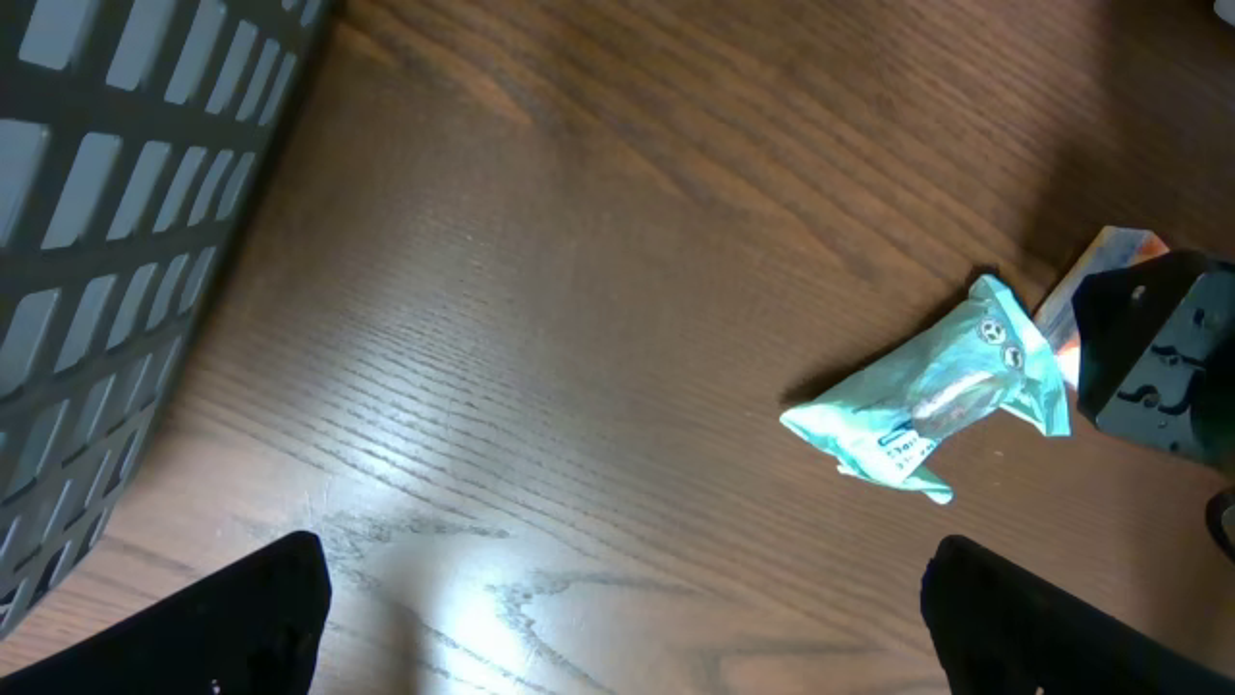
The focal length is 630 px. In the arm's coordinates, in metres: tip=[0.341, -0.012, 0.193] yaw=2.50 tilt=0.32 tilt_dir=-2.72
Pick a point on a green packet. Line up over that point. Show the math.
Green packet: at (975, 367)
Going straight down, the gripper lands at: (551, 343)
Gap right in the picture ~ 0.189 m
Gap up in the picture ~ -0.007 m
Picture right, in the arm's axes = (cos(yaw), sin(yaw)) = (cos(2.50), sin(2.50)) = (-0.801, 0.598)
Picture up, in the arm's axes = (-sin(yaw), cos(yaw)) = (-0.598, -0.801)
Move = gap right * picture right + gap up * picture up = 0.189 * (-0.801, 0.598) + (-0.007) * (-0.598, -0.801) = (-0.147, 0.119) m
New position = tip + move = (0.341, -0.012) + (-0.147, 0.119) = (0.194, 0.107) m
Distance to move = sqrt((-0.147)**2 + 0.119**2) = 0.189 m
Lined up before the move (within 0.02 m)? 0.189 >= 0.02, so no
